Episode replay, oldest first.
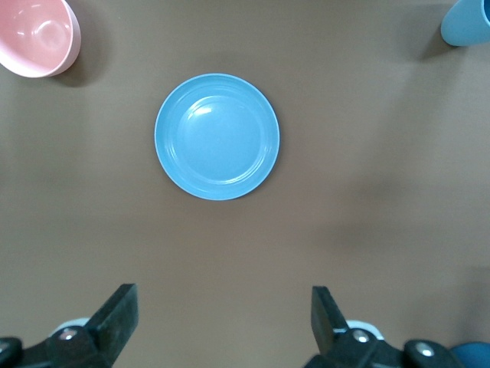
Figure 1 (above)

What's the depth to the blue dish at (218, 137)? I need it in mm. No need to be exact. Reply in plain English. The estimated depth of the blue dish at (218, 137) from the camera is 486 millimetres.
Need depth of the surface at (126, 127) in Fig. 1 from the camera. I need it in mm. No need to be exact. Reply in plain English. The distance from the camera to the surface at (126, 127) in Fig. 1 is 499 millimetres.
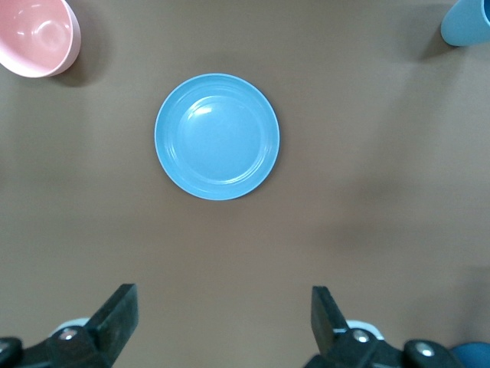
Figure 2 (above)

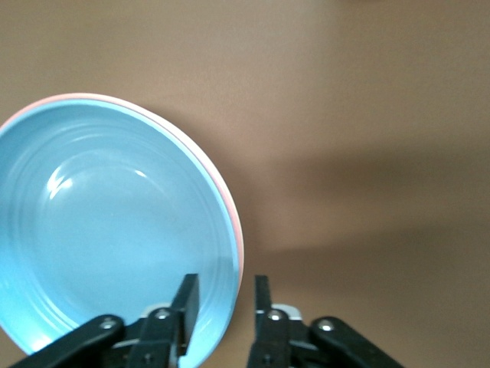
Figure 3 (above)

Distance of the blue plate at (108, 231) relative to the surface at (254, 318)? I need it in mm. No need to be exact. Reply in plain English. The direct distance between the surface at (254, 318) and the blue plate at (108, 231) works out to 129 millimetres.
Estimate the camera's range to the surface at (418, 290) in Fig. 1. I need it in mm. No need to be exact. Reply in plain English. Judging by eye, the surface at (418, 290) in Fig. 1 is 523 millimetres from the camera.
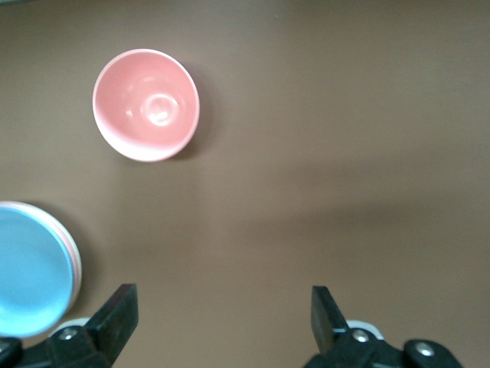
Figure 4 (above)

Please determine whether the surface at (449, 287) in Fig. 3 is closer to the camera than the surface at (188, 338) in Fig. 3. No
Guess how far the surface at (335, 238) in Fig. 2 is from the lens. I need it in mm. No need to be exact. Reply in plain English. The surface at (335, 238) in Fig. 2 has a depth from the camera of 514 millimetres.
